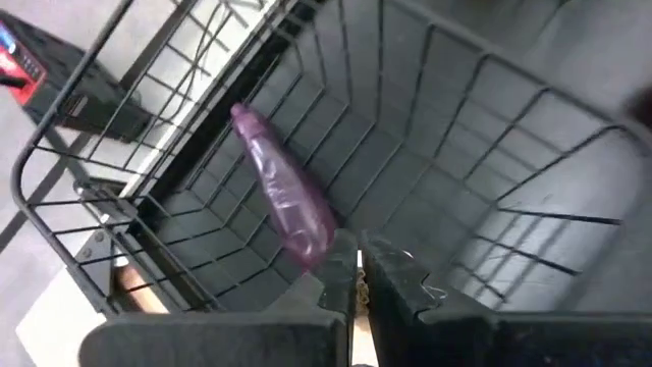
From the camera, how far is the point at (165, 190) in inches? Return JSON.

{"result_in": 12.4}

From where the camera sits, does the point at (157, 22) lie nearer than the point at (501, 285)? Return JSON.

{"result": false}

Report the depth value at the point at (507, 64). (in inches) Return JSON.

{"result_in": 5.5}

Guess how far the point at (69, 20) is from the lens. (in inches) Return JSON.

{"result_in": 60.3}

What depth would a depth sensor at the camera report for the point at (250, 189) in inches? Return JSON.

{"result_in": 11.7}

